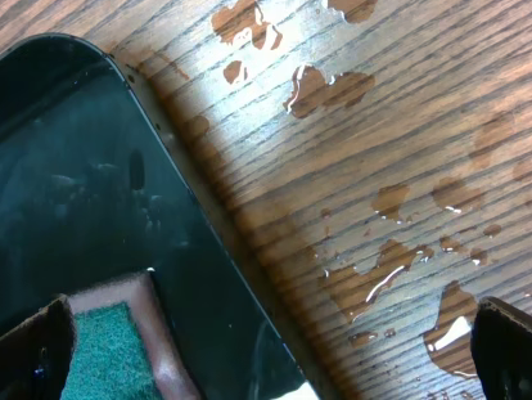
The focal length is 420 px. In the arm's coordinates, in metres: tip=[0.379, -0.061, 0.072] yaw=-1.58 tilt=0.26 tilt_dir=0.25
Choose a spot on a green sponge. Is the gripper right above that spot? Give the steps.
Green sponge: at (111, 368)
Where the gripper would land: (284, 218)
Error right in the image ≈ -0.065 m
Error up in the image ≈ -0.053 m
Image right, in the arm's axes = (cos(yaw), sin(yaw)) = (cos(-1.58), sin(-1.58)) = (-0.009, -1.000)
Image up, in the arm's axes = (-sin(yaw), cos(yaw)) = (1.000, -0.009)
Move = error right · image right + error up · image up = -0.065 · (-0.009, -1.000) + (-0.053) · (1.000, -0.009) = (-0.052, 0.065) m
New position = tip + move = (0.379, -0.061) + (-0.052, 0.065) = (0.327, 0.004) m
Length of the move = √((-0.052)² + 0.065²) = 0.083 m
Lined up (within 0.02 m)? 0.083 ≥ 0.02, so no
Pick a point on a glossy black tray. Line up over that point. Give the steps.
Glossy black tray: at (36, 198)
Where the gripper would land: (284, 218)
Error right in the image ≈ -0.107 m
Error up in the image ≈ 0.005 m
Image right, in the arm's axes = (cos(yaw), sin(yaw)) = (cos(-1.58), sin(-1.58)) = (-0.009, -1.000)
Image up, in the arm's axes = (-sin(yaw), cos(yaw)) = (1.000, -0.009)
Move = error right · image right + error up · image up = -0.107 · (-0.009, -1.000) + 0.005 · (1.000, -0.009) = (0.006, 0.107) m
New position = tip + move = (0.379, -0.061) + (0.006, 0.107) = (0.385, 0.046) m
Length of the move = √(0.006² + 0.107²) = 0.107 m
Lined up before moving (within 0.02 m)? 0.107 ≥ 0.02, so no
